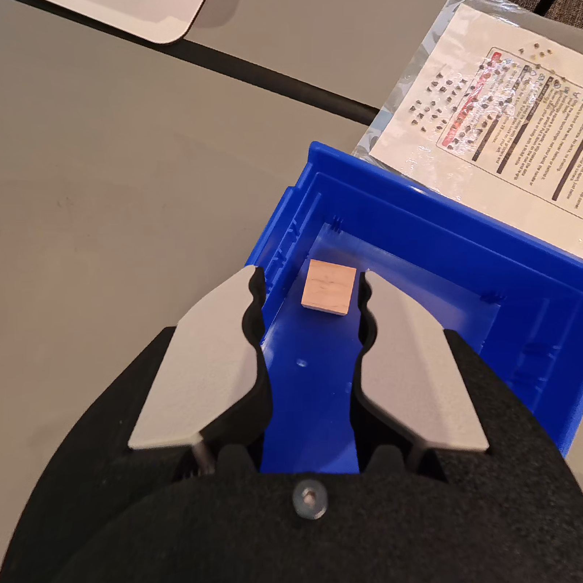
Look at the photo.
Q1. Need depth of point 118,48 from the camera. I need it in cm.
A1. 34.1 centimeters or so.

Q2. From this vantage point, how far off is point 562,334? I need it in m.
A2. About 0.182 meters.

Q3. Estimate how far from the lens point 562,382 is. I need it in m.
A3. Approximately 0.167 meters.

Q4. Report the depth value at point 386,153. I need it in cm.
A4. Roughly 28.6 centimeters.

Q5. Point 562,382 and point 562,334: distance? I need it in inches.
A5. About 1.4 inches apart.

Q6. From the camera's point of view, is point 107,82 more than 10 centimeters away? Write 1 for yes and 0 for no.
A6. 1

